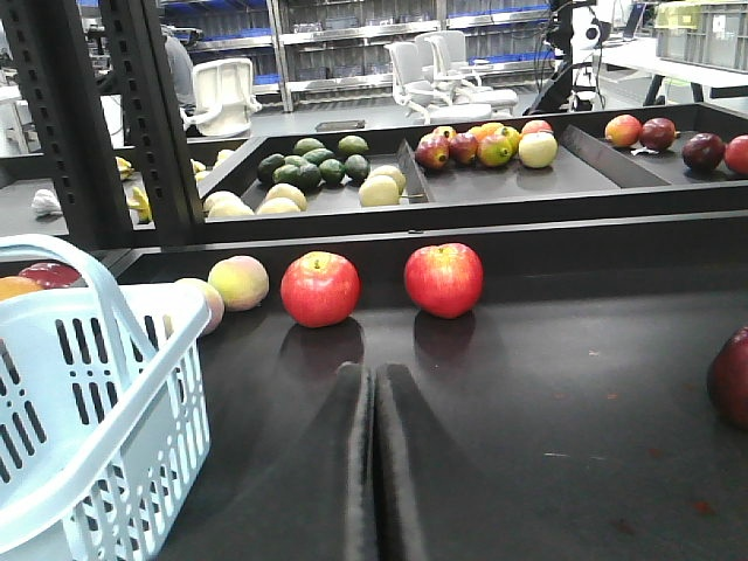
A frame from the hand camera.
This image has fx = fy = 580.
lateral/vertical alignment correction for the basket @ column 105, row 441
Measure in centimetres. Roughly is fine. Format: JSON Count right and up as positive.
Answer: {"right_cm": -14, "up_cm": -14}
What's the z-distance of the basket @ column 105, row 441 from the camera in centimetres? Roughly is fine. Format: JSON
Answer: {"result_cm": 32}
